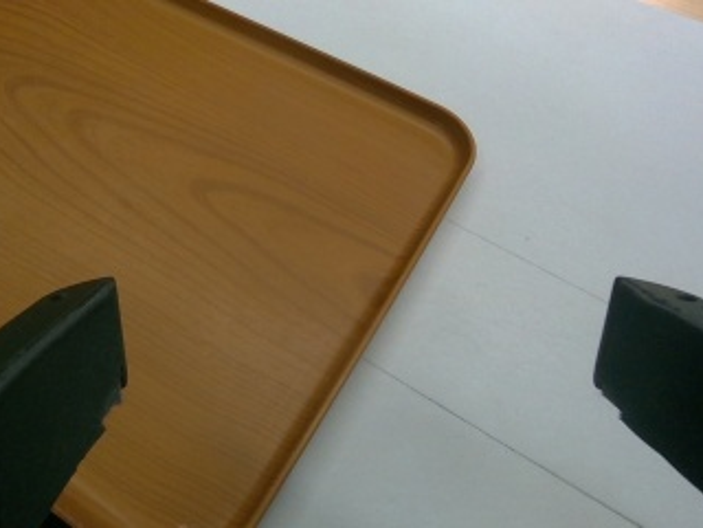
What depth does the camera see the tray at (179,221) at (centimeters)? 23.1
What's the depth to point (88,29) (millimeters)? 289
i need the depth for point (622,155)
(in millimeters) 305
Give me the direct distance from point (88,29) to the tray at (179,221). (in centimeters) 16.2
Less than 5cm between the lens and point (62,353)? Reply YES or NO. NO.
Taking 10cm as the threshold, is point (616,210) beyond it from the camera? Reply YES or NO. YES.
